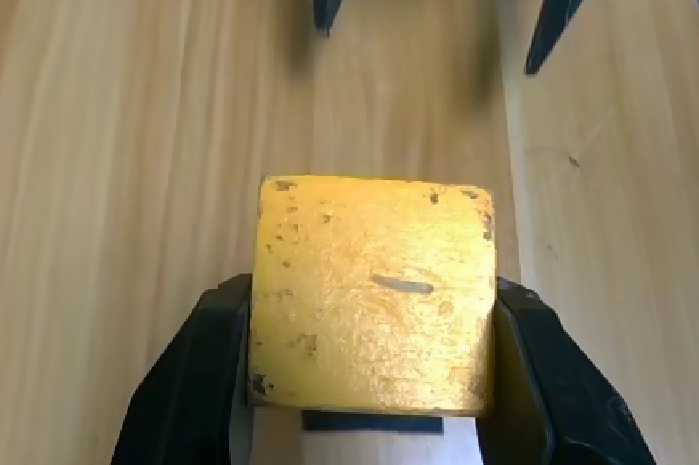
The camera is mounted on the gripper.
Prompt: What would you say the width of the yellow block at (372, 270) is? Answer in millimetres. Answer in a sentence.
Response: Measured across, the yellow block at (372, 270) comes to 39 millimeters.

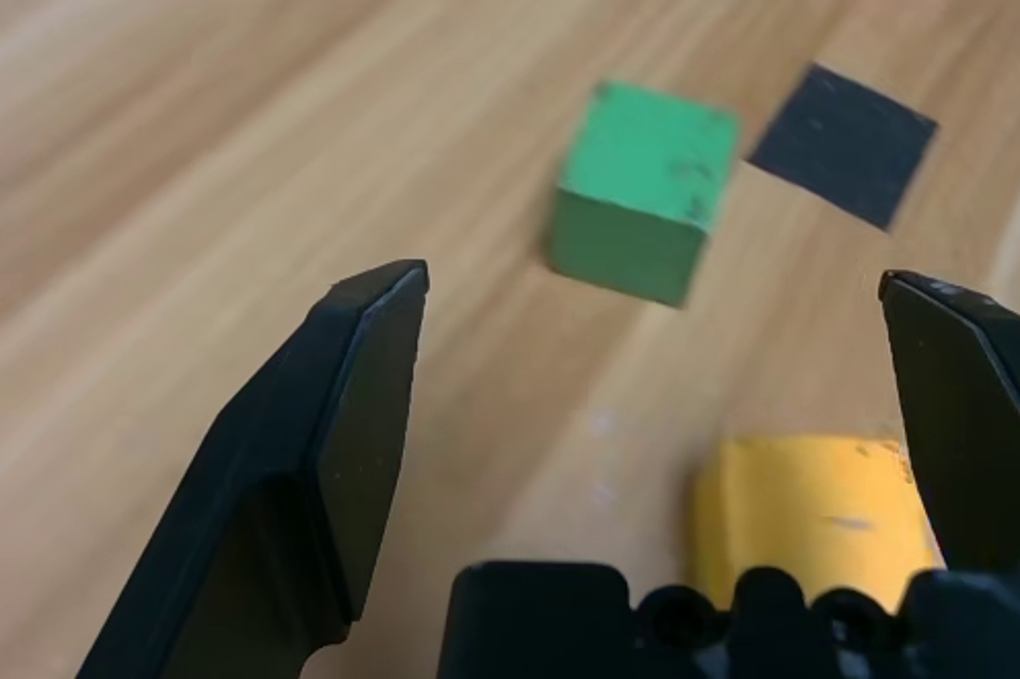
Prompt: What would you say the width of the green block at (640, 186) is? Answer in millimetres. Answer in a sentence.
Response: Measured across, the green block at (640, 186) comes to 38 millimeters.

